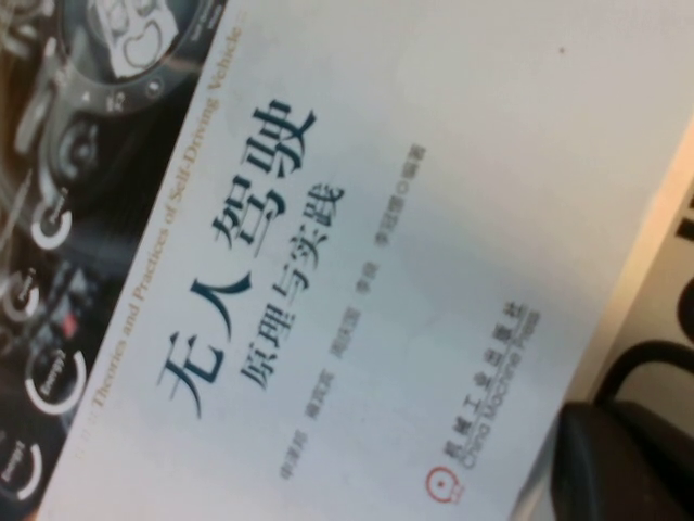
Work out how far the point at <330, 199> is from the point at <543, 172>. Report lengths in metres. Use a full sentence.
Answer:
The real-world distance between the point at <330, 199> and the point at <543, 172> is approximately 0.045 m.
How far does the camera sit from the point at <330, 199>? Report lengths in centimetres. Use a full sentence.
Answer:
The camera is separated from the point at <330, 199> by 14.3 cm.
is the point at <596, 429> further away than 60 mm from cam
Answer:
Yes.
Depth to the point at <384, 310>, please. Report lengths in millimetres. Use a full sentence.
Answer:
Along the camera's viewing axis, the point at <384, 310> is 135 mm out.
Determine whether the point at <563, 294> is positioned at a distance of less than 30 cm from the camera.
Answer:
Yes.
